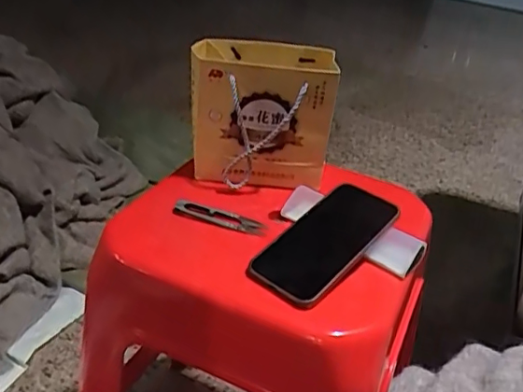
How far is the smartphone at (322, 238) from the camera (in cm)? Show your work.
Opposite edges: (274, 290), (377, 196)
Physical size across the view ≈ 13.7 cm
Size in the image = √((377 - 274)² + (290 - 196)²) = 139 px
Focal length ≈ 560 px
Depth = focal length · physical size / size in the image = 560 · 13.7 / 139 = 55.2 cm
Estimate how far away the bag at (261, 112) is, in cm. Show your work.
Opposite edges: (265, 40), (265, 185)
Physical size across the view ≈ 17.0 cm
Size in the image = 185 - 40 = 145 px
Depth = focal length · physical size / size in the image = 560 · 17.0 / 145 = 65.7 cm
